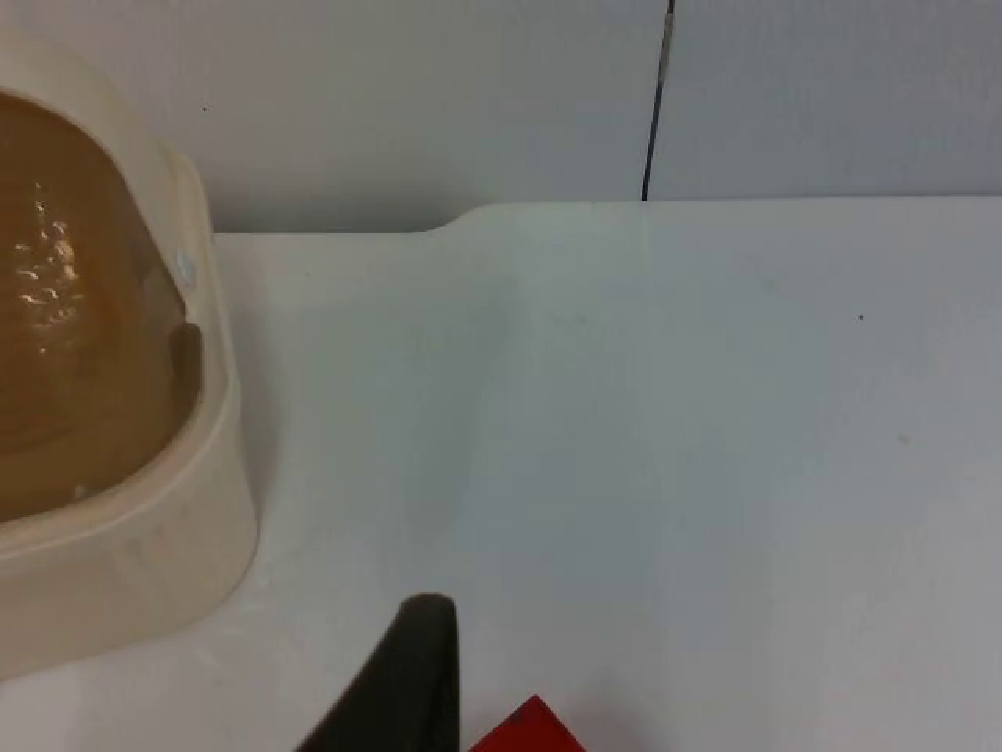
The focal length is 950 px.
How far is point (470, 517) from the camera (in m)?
0.528
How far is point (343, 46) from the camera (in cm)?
58.5
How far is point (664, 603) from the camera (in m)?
0.495
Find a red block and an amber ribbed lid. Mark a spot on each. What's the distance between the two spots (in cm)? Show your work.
Red block: at (526, 719), depth: about 41.3 cm
Amber ribbed lid: at (99, 348), depth: about 37.0 cm
Gap across the image: about 22.9 cm
Depth gap = 41.3 - 37.0 = 4.3 cm
Distance = sqrt(gap across the image^2 + depth gap^2) = sqrt(22.9^2 + 4.3^2) = 23.3 cm
